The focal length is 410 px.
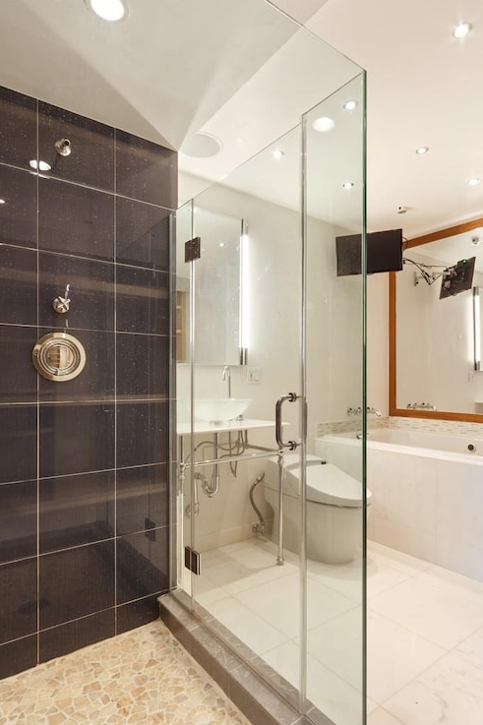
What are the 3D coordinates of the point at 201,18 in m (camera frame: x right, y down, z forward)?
(-0.13, -1.18, 1.47)

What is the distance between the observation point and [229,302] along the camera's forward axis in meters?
1.98

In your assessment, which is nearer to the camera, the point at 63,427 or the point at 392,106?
the point at 63,427

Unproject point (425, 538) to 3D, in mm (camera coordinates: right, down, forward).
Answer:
(1187, 1136, 2497)

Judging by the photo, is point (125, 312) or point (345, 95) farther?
point (125, 312)

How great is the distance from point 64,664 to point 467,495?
223 cm

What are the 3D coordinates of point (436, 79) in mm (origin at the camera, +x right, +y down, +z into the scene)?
(899, -1293, 1889)

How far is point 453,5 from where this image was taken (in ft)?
4.98

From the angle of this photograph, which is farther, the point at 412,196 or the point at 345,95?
the point at 412,196

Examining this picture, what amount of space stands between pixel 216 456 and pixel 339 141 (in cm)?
139

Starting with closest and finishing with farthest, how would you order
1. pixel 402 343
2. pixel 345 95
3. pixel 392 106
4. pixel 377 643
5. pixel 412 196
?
pixel 345 95 < pixel 377 643 < pixel 392 106 < pixel 412 196 < pixel 402 343

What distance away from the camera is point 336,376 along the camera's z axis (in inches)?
50.5

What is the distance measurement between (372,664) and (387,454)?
1.41 meters

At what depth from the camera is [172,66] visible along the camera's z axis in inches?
66.1

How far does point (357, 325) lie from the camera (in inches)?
48.4

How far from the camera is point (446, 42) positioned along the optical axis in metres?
1.69

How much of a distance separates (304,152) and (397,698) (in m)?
1.98

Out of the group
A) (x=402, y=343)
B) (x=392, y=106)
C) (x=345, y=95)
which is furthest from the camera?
(x=402, y=343)

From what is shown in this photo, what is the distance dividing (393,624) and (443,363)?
2442mm

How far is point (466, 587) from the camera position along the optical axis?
2164 mm

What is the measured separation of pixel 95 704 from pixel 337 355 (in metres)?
1.51

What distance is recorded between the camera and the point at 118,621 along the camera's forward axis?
1842mm

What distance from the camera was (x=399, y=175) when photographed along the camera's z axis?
9.13 feet
